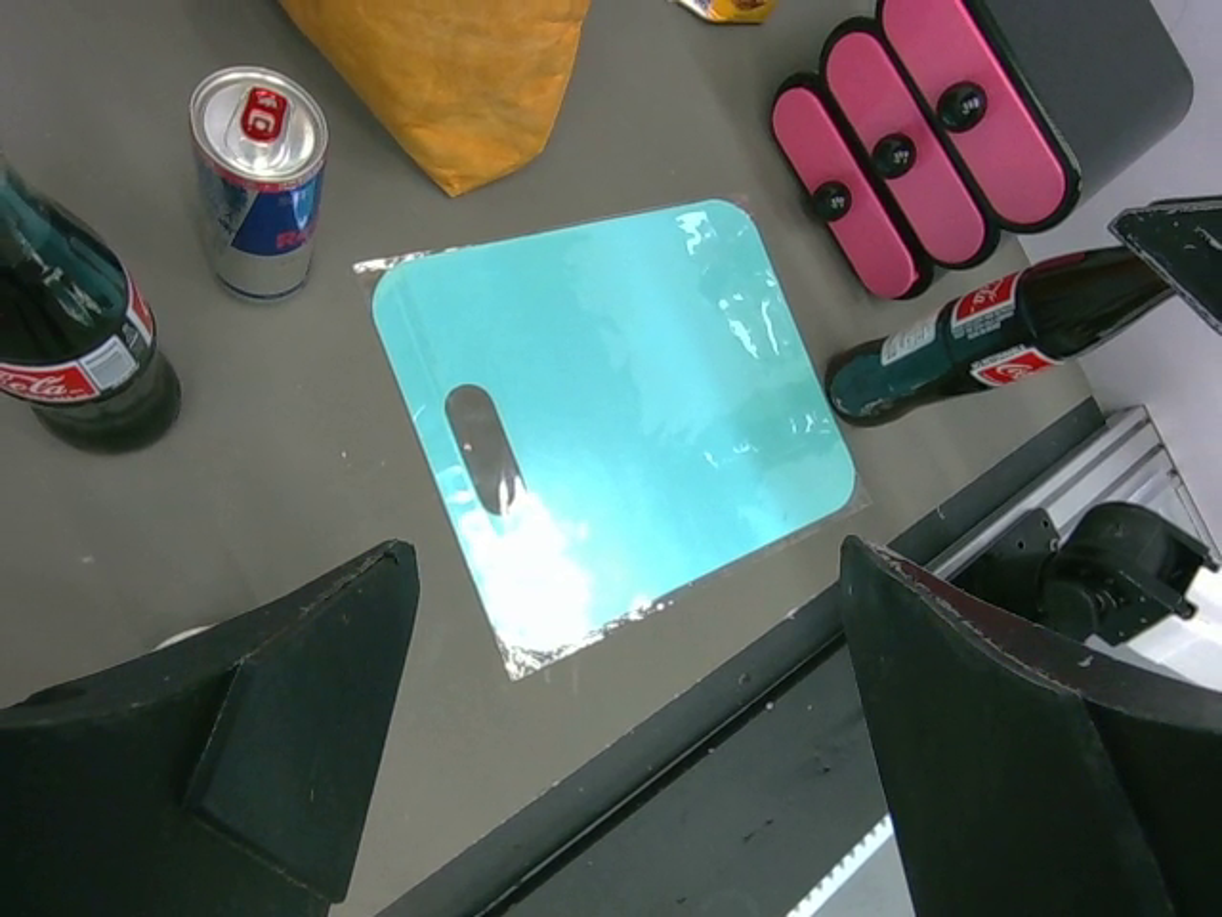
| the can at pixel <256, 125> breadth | 52mm |
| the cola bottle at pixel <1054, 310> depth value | 425mm |
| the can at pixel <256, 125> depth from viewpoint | 303mm |
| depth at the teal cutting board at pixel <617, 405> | 499mm |
